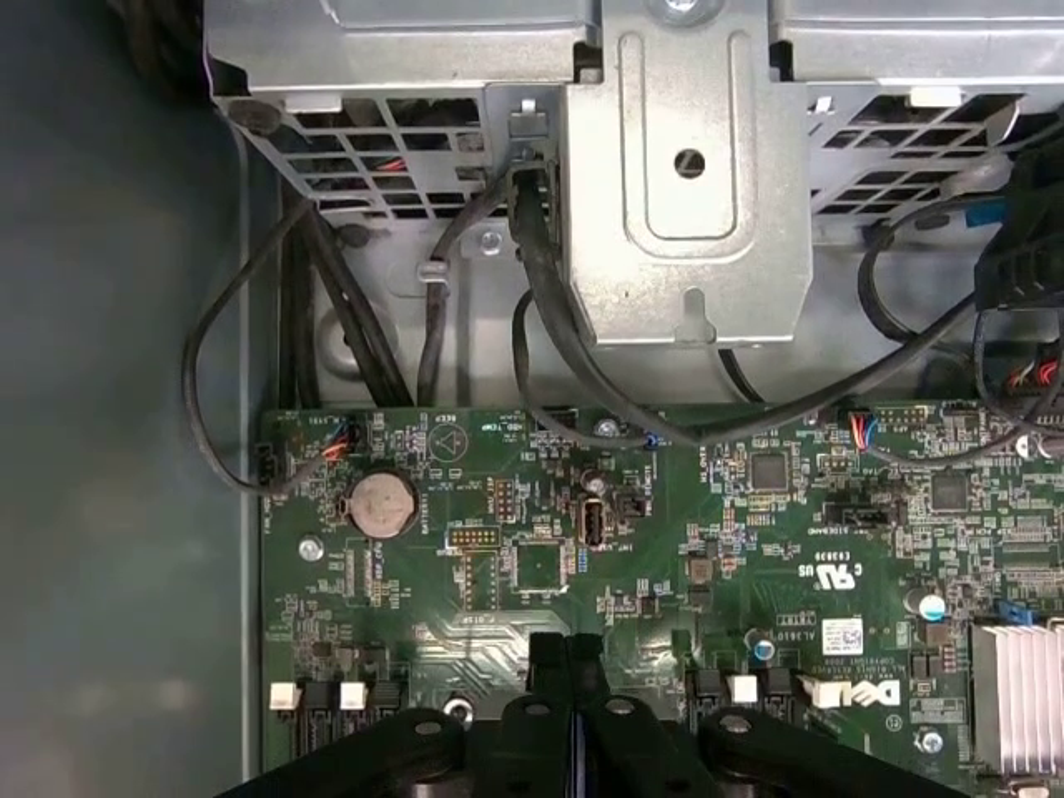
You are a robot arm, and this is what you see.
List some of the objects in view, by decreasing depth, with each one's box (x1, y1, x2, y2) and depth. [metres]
1. silver screw: [480, 231, 502, 256]; 0.223 m
2. black cable: [306, 214, 414, 407]; 0.217 m
3. black cable: [718, 349, 765, 404]; 0.215 m
4. silver screw: [594, 417, 620, 437]; 0.210 m
5. green circuit board: [259, 402, 1064, 795]; 0.209 m
6. silver screw: [298, 535, 324, 562]; 0.207 m
7. silver screw: [918, 732, 944, 755]; 0.206 m
8. black cable: [512, 291, 645, 449]; 0.204 m
9. cylindrical capacitor: [745, 628, 776, 662]; 0.200 m
10. black cable: [866, 314, 1064, 469]; 0.200 m
11. cylindrical capacitor: [904, 587, 946, 623]; 0.200 m
12. black cable: [858, 195, 1001, 361]; 0.199 m
13. silver heat sink: [973, 627, 1064, 775]; 0.199 m
14. black cable: [417, 171, 507, 407]; 0.196 m
15. black cable: [514, 180, 974, 446]; 0.144 m
16. silver screw: [720, 715, 751, 735]; 0.106 m

